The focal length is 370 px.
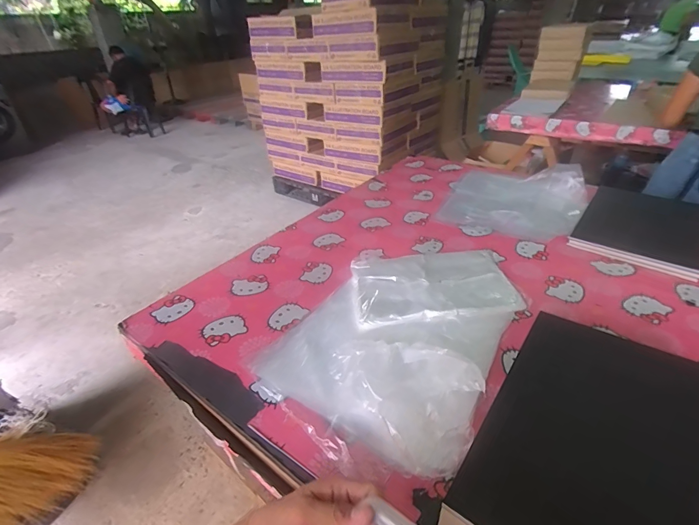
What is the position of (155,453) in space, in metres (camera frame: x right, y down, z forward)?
(-0.771, 0.759, 1.458)

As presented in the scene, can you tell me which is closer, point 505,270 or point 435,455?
point 435,455

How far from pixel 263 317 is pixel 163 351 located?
19.2cm

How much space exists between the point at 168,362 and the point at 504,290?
67.6cm

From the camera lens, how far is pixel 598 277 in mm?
812

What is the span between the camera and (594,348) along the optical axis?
0.551 m

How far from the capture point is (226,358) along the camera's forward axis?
0.664 m

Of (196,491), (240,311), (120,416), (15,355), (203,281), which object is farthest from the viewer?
(15,355)

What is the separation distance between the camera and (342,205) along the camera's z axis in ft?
3.921

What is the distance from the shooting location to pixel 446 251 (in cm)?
92.9

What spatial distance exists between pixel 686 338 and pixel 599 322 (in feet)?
0.436

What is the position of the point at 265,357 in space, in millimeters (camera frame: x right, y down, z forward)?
(-151, 169, 657)

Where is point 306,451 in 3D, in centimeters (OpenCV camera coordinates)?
(-6.0, 26.4, 51.2)

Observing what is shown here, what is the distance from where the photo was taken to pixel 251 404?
22.70 inches

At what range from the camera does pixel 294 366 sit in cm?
62.8

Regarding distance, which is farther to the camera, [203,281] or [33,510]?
[33,510]

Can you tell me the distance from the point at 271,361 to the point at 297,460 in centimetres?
18.4

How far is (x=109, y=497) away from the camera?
4.398ft

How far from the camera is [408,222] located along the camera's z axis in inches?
42.24

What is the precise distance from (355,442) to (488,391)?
0.728ft

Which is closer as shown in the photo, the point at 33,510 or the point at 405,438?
the point at 405,438

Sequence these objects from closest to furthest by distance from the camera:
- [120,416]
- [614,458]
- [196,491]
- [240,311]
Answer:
[614,458] < [240,311] < [196,491] < [120,416]

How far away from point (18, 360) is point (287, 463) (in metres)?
2.353
